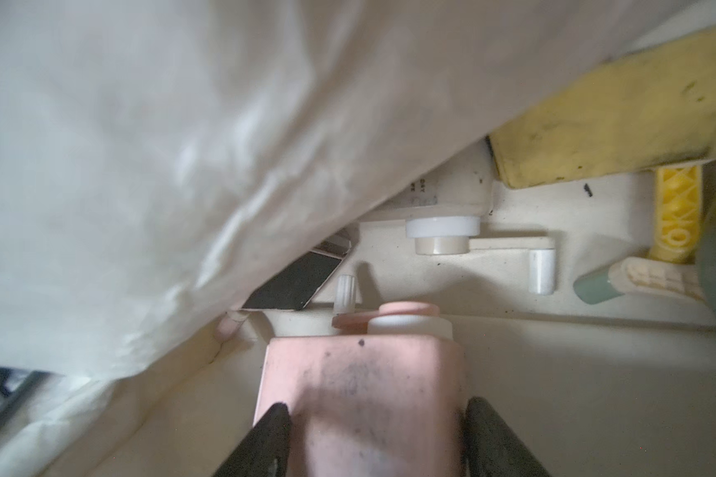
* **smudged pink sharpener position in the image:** (363, 377)
